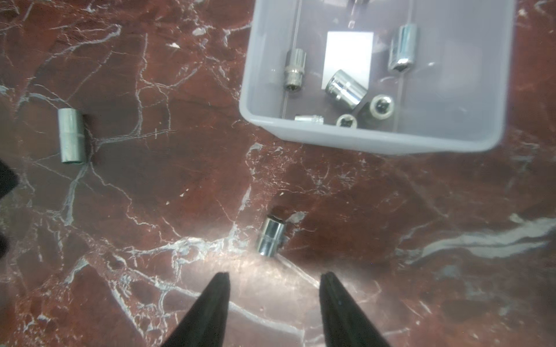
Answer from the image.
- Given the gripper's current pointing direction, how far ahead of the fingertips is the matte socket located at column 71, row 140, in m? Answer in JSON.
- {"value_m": 0.109}
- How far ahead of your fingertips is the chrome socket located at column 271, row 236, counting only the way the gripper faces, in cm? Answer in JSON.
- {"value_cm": 4.7}
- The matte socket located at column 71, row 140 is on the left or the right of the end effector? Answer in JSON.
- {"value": "left"}
